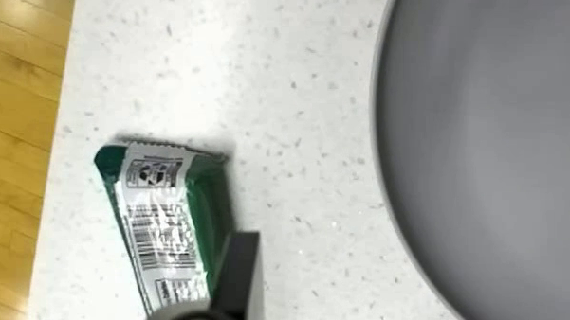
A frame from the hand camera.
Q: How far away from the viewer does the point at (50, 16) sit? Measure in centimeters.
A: 125.6 centimeters
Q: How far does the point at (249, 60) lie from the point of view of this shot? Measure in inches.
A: 10.9 inches
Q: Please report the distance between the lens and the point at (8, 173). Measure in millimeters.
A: 1423 millimeters
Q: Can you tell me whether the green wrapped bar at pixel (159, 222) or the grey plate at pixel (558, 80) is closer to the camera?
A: The grey plate
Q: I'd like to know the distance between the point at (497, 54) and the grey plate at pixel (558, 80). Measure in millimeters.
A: 24 millimeters
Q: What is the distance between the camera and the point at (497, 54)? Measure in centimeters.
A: 25.0 centimeters
